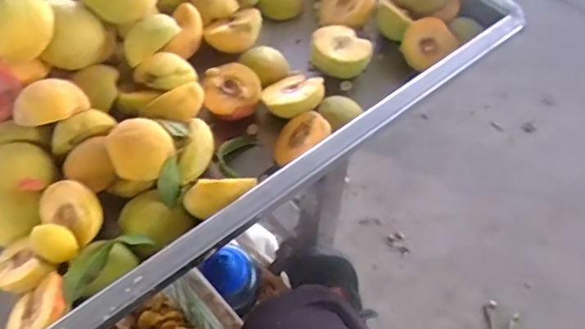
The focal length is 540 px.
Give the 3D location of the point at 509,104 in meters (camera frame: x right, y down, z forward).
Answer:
(0.463, -0.129, 1.164)

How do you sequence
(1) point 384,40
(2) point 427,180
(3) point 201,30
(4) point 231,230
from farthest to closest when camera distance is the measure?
(2) point 427,180, (1) point 384,40, (3) point 201,30, (4) point 231,230

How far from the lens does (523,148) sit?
1.15 meters

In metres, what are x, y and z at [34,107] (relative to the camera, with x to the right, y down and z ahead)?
(-0.222, -0.049, 0.469)

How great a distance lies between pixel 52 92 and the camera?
464 mm

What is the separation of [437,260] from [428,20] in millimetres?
465

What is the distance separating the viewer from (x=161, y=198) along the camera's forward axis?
1.504 ft

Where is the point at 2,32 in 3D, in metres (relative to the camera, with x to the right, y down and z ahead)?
(-0.253, -0.116, 0.476)

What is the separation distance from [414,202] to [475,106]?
0.991ft

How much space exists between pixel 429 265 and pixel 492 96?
449 millimetres

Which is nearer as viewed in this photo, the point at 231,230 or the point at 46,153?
the point at 231,230

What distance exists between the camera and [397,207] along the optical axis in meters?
0.99

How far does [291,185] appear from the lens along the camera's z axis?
45.4cm

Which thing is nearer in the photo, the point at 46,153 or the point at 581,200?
the point at 46,153

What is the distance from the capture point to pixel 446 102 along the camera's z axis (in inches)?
44.77

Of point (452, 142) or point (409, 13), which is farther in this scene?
point (452, 142)

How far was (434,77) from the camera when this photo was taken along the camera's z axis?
53.8 cm

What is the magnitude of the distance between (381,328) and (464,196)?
30.2cm

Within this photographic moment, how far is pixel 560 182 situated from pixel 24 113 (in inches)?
41.58

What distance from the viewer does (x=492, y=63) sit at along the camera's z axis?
3.736 feet

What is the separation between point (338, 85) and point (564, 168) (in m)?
0.78

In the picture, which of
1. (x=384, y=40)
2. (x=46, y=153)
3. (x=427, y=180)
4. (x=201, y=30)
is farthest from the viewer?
(x=427, y=180)

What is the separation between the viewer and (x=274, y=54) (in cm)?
57.9
